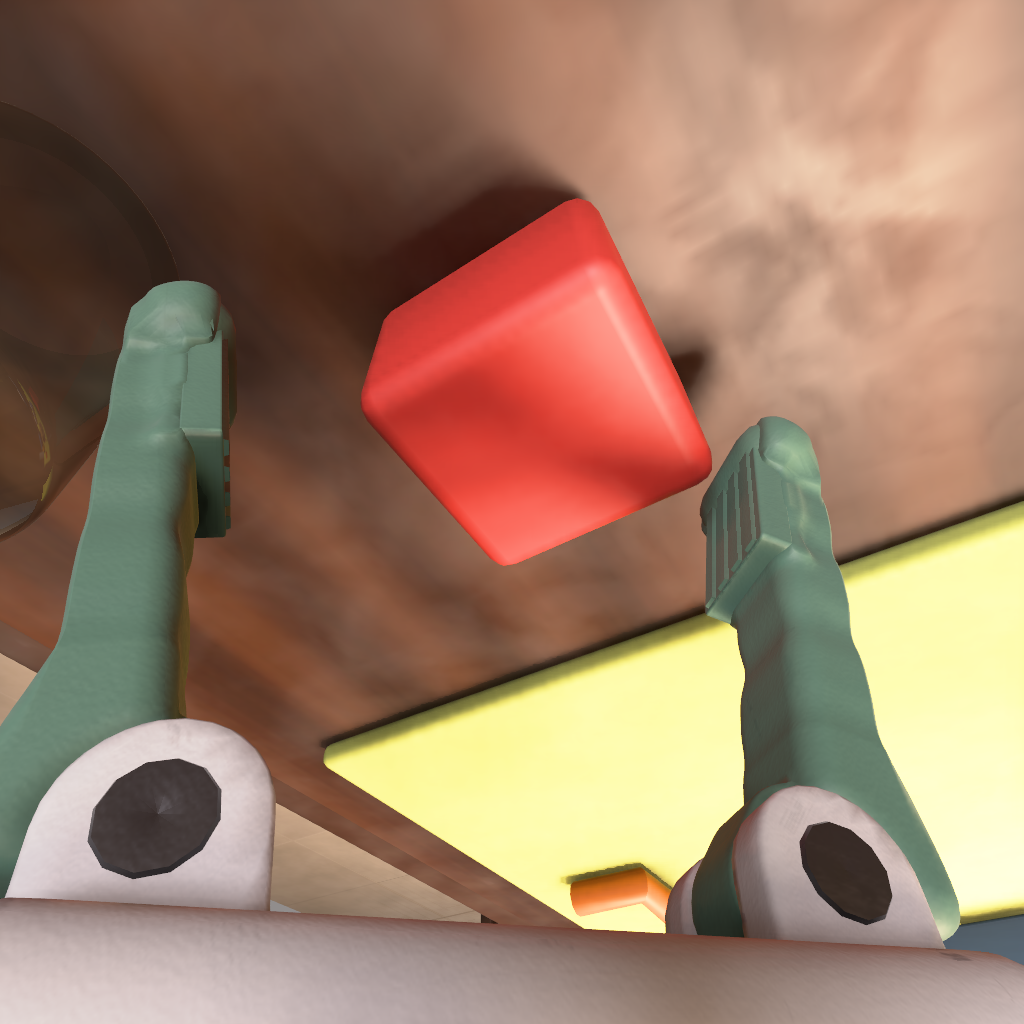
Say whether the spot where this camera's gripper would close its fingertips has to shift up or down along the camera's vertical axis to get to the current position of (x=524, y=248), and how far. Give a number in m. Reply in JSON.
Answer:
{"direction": "up", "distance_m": 0.028}

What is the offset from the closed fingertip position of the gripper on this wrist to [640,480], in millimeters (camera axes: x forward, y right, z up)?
(-10, 28, -14)

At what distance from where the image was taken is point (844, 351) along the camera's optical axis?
5.94 inches

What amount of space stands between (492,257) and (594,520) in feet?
0.18

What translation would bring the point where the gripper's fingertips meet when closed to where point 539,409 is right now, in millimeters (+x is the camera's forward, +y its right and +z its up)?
(-21, 8, -2)

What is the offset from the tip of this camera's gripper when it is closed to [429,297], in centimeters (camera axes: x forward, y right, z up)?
(-0.5, -1.3, 2.3)

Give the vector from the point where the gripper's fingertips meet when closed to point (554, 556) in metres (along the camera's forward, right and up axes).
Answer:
(0.060, 0.016, -0.034)

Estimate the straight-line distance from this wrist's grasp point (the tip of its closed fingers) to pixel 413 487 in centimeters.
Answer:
4.9

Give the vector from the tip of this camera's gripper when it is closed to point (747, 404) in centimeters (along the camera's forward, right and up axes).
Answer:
(2.6, 6.2, 0.6)

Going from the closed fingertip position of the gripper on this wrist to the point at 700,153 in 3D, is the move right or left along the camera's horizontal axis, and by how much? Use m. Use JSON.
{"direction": "right", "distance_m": 0.040}

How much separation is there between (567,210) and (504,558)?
7.0cm

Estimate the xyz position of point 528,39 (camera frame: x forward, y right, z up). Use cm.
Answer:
(11.1, 0.3, 8.2)

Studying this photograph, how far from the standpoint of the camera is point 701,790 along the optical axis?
0.899 ft

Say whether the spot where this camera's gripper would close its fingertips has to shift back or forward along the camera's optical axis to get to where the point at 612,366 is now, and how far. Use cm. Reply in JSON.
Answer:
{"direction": "back", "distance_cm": 2.6}

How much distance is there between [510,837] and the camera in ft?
0.99

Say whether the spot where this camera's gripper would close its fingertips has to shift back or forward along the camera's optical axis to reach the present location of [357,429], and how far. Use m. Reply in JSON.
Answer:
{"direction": "forward", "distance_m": 0.029}

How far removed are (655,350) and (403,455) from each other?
4.9 cm

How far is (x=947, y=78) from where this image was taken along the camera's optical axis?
0.12 metres

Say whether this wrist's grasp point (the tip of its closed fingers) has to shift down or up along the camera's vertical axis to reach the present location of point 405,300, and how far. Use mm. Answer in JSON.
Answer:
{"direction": "up", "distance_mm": 26}

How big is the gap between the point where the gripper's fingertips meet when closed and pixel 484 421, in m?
0.02
